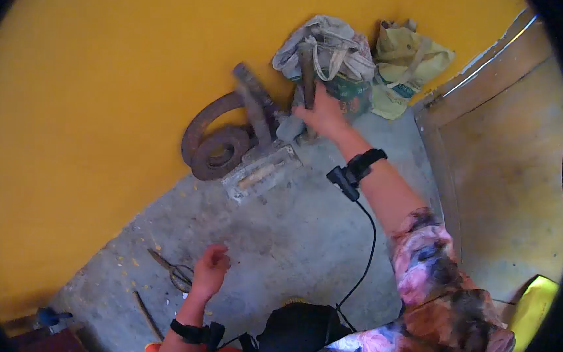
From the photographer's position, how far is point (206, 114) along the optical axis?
1.217ft

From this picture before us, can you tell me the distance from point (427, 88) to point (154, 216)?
102.3cm

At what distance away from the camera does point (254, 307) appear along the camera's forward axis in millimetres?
540

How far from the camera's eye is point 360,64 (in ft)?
0.995

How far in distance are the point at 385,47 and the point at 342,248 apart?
0.635 m

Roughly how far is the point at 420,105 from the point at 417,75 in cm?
26.8

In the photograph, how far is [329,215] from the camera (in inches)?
23.43

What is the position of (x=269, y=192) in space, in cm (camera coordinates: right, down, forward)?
(-3.4, 4.8, 59.6)

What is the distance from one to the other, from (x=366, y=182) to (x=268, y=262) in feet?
1.302

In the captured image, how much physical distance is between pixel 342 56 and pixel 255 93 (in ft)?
0.544

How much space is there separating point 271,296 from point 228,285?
139 mm

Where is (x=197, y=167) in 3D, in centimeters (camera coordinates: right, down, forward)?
(-20.5, -2.2, 46.6)

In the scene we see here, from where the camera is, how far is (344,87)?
1.246 ft

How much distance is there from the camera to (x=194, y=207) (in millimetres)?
550

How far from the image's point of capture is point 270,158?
0.604 m

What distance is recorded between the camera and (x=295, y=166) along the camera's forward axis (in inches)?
24.07

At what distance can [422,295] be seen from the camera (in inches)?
5.56

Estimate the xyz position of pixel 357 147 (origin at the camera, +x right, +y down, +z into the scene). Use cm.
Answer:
(13.1, -4.8, 32.8)
